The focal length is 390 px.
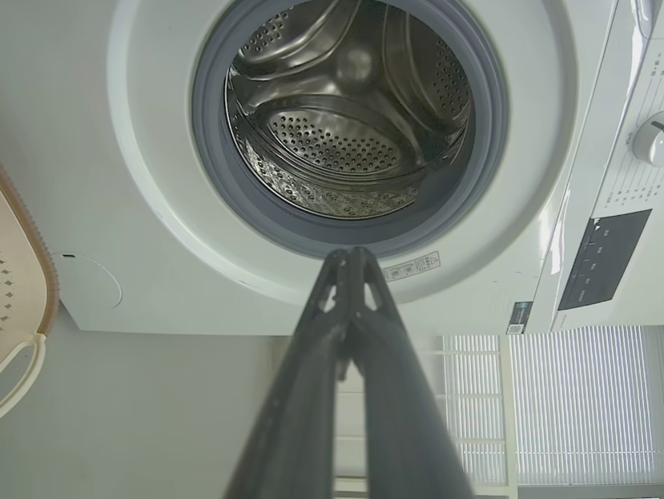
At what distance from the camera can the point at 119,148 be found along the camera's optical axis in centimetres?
45.2

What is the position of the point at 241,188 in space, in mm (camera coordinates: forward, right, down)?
(497, -113, -76)

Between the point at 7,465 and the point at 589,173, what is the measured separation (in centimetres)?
85.9

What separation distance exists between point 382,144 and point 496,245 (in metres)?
0.386

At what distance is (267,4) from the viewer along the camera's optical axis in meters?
0.370

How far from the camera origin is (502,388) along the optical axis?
180.0 cm

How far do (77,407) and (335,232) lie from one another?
55.9cm

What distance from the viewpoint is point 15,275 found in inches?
18.04

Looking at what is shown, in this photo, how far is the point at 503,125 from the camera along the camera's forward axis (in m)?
0.410

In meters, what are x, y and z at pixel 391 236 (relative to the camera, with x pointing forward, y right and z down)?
(0.516, 0.077, -0.017)

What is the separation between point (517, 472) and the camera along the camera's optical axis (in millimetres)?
1749

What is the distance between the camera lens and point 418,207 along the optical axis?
506 mm

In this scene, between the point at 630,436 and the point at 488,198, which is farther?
the point at 630,436

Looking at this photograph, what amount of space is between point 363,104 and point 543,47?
45.2cm

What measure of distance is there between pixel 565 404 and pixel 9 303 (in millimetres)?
2091

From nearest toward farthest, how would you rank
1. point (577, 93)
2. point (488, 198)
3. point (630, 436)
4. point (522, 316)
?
point (577, 93)
point (488, 198)
point (522, 316)
point (630, 436)

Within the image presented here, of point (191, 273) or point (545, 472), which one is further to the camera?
point (545, 472)

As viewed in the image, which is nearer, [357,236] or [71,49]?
[71,49]

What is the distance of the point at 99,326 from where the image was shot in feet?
2.153

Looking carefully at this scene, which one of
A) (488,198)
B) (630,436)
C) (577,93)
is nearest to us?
(577,93)

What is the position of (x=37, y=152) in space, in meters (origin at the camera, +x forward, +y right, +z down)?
(0.467, -0.343, -0.114)

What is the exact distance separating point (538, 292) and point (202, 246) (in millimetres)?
462

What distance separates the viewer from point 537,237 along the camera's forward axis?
0.475 meters
